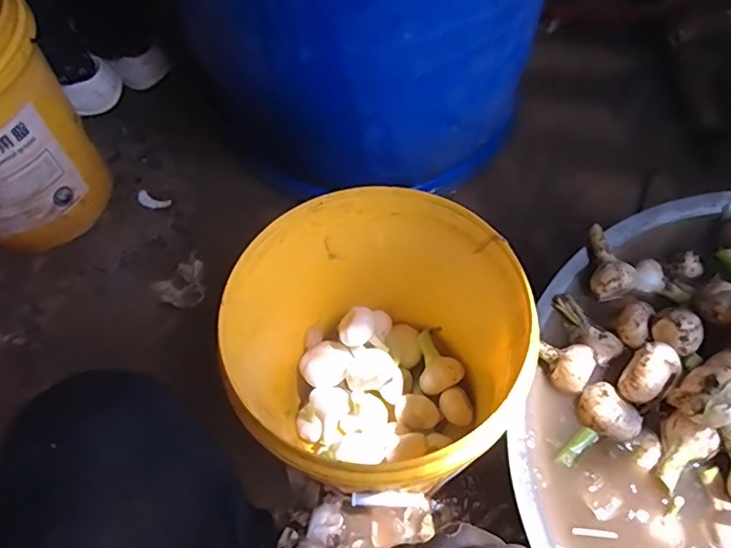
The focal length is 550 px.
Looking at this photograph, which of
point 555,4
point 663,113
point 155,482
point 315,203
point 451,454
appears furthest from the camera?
point 555,4

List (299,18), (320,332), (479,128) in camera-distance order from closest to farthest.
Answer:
(299,18)
(320,332)
(479,128)

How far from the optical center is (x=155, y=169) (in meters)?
1.08

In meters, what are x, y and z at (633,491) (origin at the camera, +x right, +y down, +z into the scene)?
(0.277, 0.226, 0.534)

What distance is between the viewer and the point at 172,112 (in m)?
1.16

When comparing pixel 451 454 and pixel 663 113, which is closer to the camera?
pixel 451 454

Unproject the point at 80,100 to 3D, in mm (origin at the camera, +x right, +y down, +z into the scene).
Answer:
(-546, -324, 1108)

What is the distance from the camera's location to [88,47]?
1119mm

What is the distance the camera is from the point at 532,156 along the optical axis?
1003 millimetres

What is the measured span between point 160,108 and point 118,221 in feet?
0.95

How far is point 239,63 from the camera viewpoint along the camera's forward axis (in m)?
0.80

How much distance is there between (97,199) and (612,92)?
107.8 centimetres

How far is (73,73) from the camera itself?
1.09m

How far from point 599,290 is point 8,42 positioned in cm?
80.6

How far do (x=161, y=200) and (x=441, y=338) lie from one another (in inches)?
23.12

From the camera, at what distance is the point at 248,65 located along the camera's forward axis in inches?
30.54

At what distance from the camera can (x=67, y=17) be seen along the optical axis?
1.10m

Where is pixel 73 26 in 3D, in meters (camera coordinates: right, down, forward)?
(-0.549, -0.457, 1.108)

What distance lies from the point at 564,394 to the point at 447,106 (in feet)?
1.43

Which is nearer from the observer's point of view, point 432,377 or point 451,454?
point 451,454

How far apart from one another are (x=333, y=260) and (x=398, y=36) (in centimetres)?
27.7

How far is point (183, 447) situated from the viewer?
354mm

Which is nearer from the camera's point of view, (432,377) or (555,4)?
(432,377)
